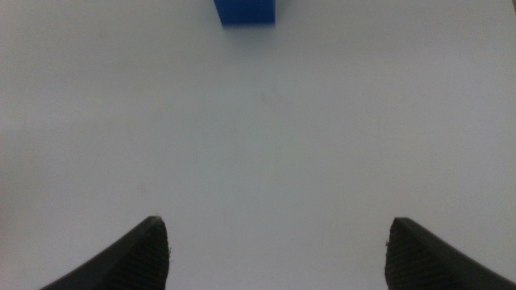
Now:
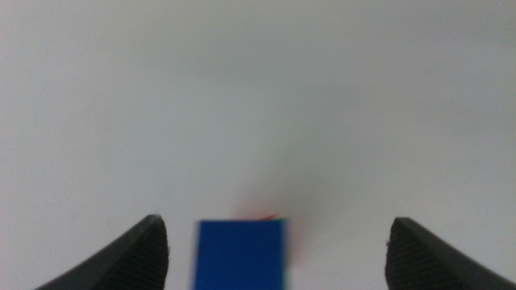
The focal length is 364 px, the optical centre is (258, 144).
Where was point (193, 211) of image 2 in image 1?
out of view
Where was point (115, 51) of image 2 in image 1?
out of view
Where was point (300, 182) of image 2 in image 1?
[19, 165]
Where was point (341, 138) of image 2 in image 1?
[60, 109]
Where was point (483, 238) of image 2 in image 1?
[206, 177]
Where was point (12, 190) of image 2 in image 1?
out of view
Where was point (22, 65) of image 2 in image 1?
out of view
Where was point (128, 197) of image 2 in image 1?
out of view
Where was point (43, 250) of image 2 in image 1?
out of view
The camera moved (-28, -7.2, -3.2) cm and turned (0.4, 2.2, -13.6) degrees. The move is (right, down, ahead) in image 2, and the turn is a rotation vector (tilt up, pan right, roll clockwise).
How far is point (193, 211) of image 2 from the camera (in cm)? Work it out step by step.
Match in image 1: out of view, so can't triangulate
Estimated depth: about 36.2 cm
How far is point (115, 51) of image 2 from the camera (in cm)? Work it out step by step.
Match in image 1: out of view, so can't triangulate
Estimated depth: about 40.1 cm
